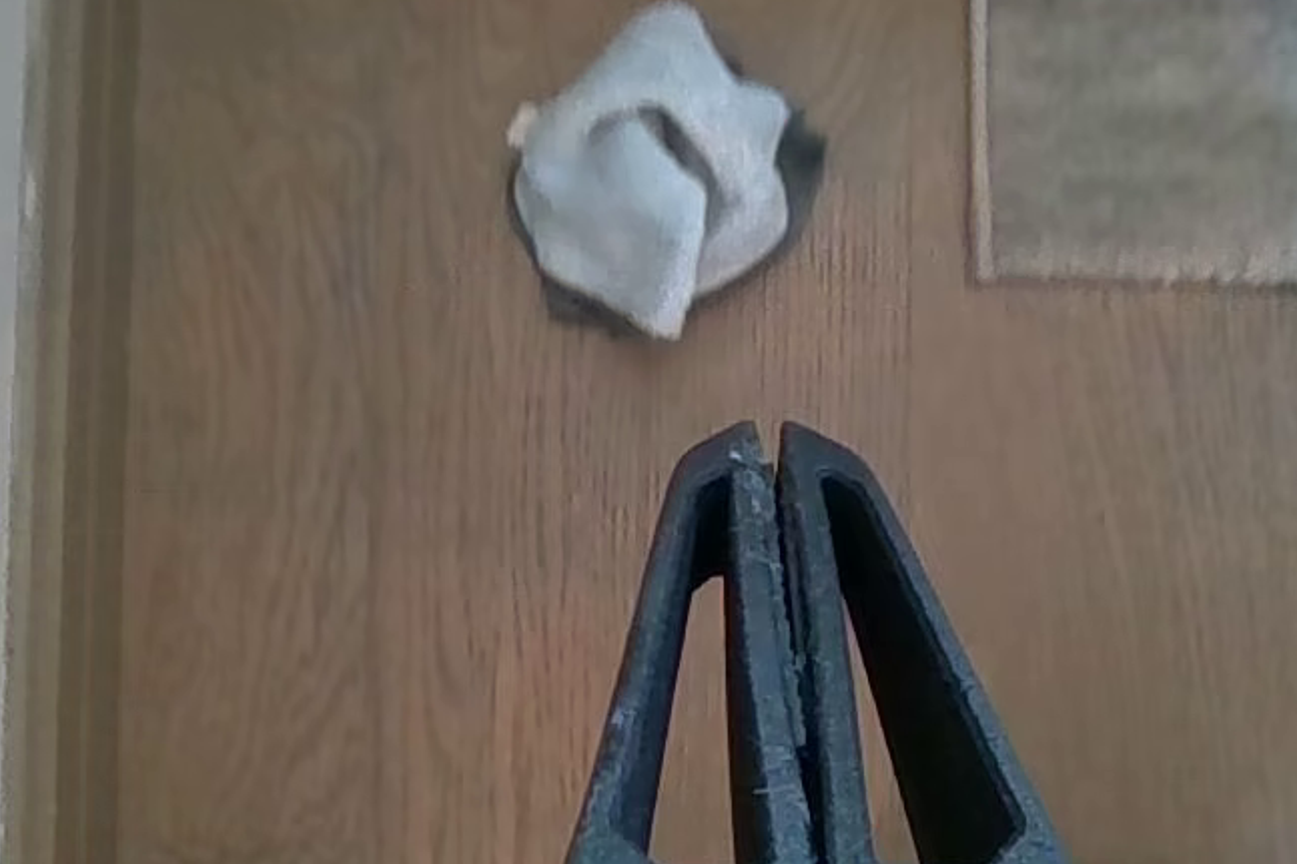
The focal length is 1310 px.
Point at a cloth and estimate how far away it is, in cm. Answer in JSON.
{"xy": [650, 195], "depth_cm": 55.5}
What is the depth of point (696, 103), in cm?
54.6
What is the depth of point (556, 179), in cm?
57.2
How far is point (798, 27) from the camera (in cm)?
62.1
